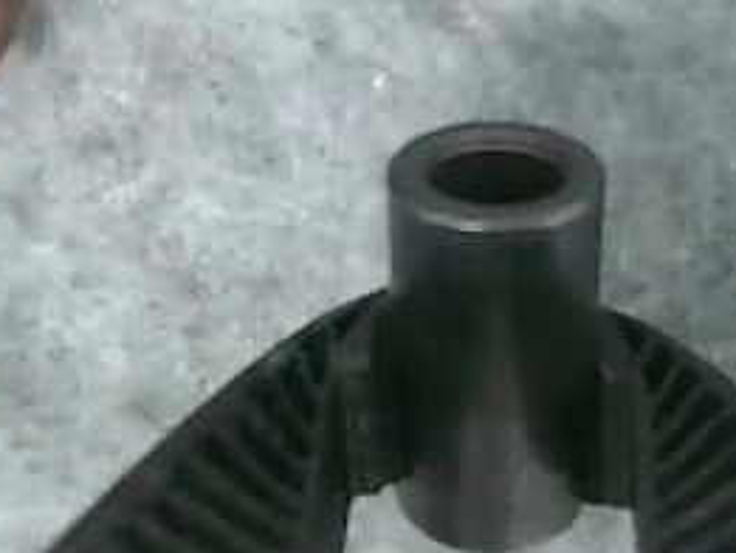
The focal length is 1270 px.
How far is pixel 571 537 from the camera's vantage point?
13.9 centimetres

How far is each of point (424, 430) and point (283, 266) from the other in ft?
0.09

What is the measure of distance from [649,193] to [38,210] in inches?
2.49

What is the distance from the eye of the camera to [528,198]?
0.381 feet

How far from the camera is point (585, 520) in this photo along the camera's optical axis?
0.454ft

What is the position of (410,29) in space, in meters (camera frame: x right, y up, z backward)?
(0.004, 0.025, -0.130)

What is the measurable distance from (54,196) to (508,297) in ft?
0.18

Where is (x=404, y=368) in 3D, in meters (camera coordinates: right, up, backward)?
(0.003, -0.008, -0.118)

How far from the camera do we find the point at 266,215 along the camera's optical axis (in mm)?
136

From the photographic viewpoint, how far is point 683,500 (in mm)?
100

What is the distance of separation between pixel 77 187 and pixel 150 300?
0.01 m

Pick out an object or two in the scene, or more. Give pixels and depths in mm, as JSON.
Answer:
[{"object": "sleeve", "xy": [494, 277], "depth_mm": 106}]

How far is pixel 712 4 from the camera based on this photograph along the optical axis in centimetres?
12.6

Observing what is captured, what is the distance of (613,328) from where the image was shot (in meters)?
0.12

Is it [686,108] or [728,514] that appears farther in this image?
[686,108]

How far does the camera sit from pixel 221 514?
0.334 ft
